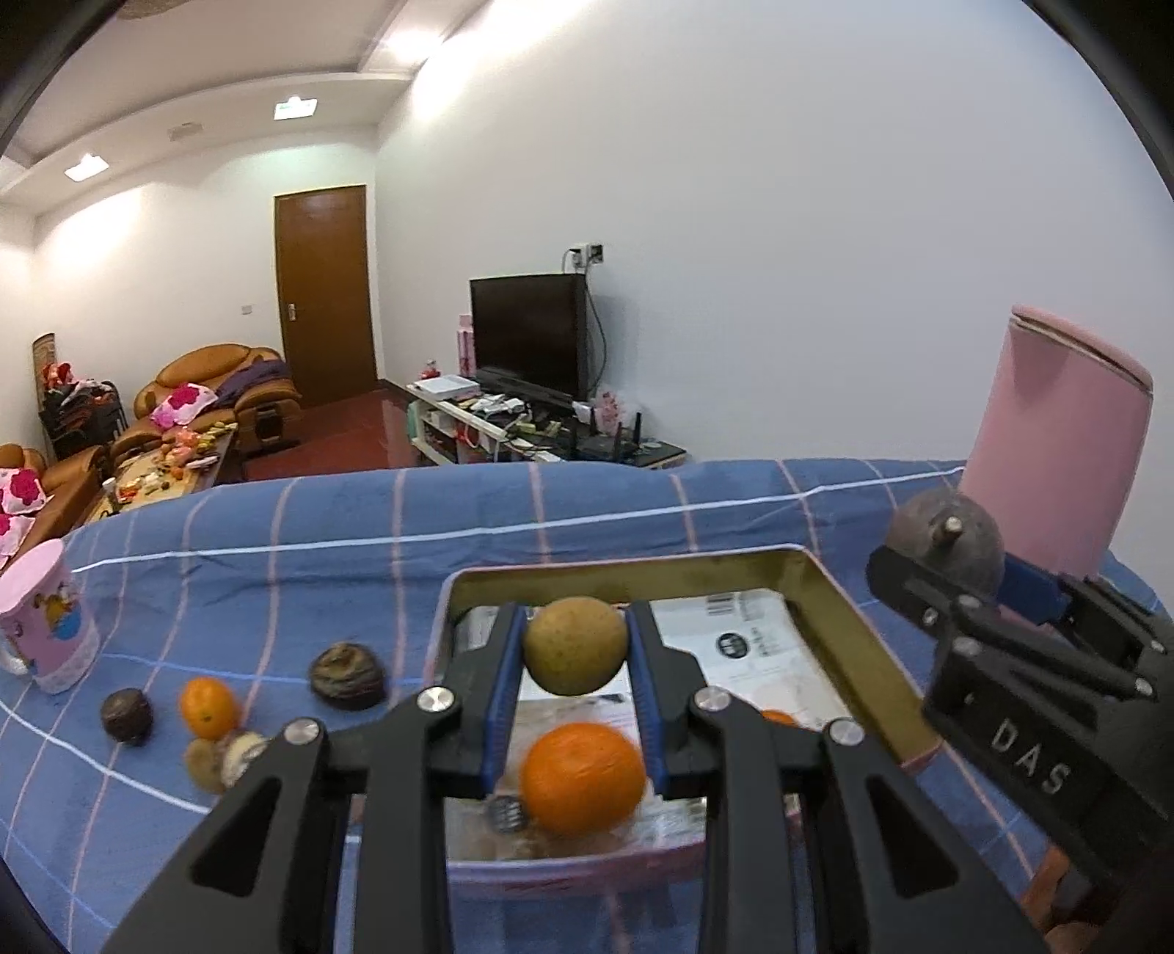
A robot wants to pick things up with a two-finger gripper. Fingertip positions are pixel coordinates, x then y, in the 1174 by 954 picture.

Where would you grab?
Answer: [[290, 677], [418, 683]]

